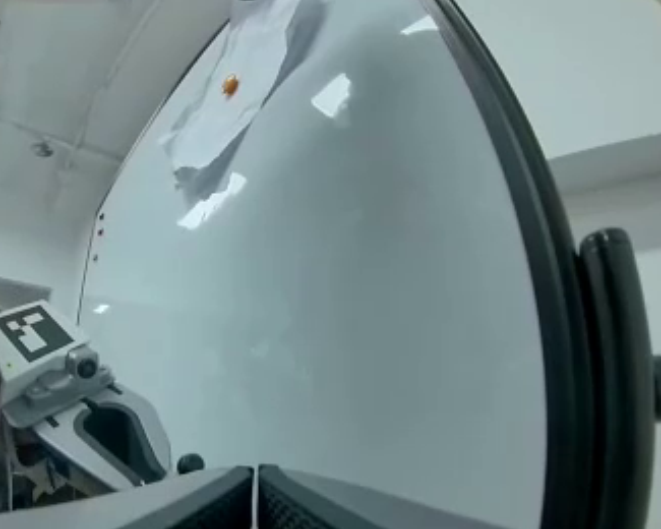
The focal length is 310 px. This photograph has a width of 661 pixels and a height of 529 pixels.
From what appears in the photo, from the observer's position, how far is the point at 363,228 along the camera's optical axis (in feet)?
0.634

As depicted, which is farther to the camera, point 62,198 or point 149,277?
point 62,198

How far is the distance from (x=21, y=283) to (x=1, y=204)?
97.2 cm

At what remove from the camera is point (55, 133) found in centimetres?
196.7

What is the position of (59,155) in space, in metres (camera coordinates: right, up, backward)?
(-2.416, 1.143, -2.165)

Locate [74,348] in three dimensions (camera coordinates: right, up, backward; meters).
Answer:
(-0.193, -0.059, -0.176)

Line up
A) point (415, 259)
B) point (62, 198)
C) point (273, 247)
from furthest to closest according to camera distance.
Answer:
1. point (62, 198)
2. point (273, 247)
3. point (415, 259)

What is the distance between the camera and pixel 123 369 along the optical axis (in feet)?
1.280

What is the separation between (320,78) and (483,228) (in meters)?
0.191

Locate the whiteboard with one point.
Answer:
(324, 271)

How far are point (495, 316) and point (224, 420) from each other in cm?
21.2

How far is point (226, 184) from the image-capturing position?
0.309 m

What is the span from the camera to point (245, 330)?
0.772ft

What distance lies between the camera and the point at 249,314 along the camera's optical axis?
0.779ft

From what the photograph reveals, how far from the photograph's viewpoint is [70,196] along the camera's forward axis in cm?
261.6

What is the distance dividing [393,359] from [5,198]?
4193mm

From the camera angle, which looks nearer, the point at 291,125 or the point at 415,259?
the point at 415,259

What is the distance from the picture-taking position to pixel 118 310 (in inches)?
17.88
